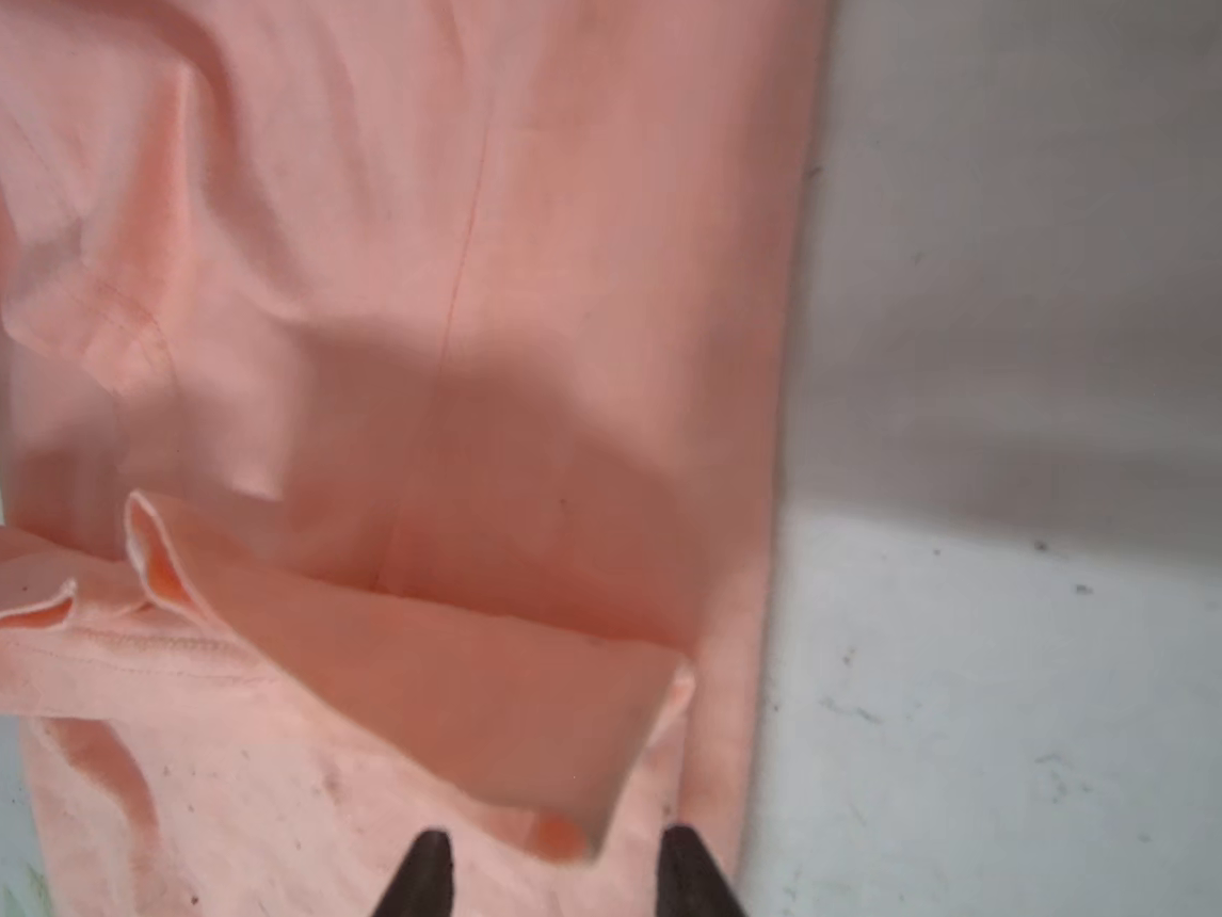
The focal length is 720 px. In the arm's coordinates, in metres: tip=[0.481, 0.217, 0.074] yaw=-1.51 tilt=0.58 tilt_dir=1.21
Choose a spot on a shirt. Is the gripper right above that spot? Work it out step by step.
Shirt: at (380, 171)
Spot straight below the gripper: (655, 719)
Offset right in the picture ≈ -0.065 m
Offset up in the picture ≈ 0.088 m
Picture right, in the arm's axes = (cos(yaw), sin(yaw)) = (cos(-1.51), sin(-1.51)) = (0.061, -0.998)
Picture up, in the arm's axes = (-sin(yaw), cos(yaw)) = (0.998, 0.061)
Move = offset right × picture right + offset up × picture up = -0.065 × (0.061, -0.998) + 0.088 × (0.998, 0.061) = (0.084, 0.070) m
Goal = tip + move = (0.481, 0.217) + (0.084, 0.070) = (0.565, 0.287) m
Distance to move = √(0.084² + 0.070²) = 0.109 m
Lined up (within 0.02 m)? 0.109 ≥ 0.02, so no
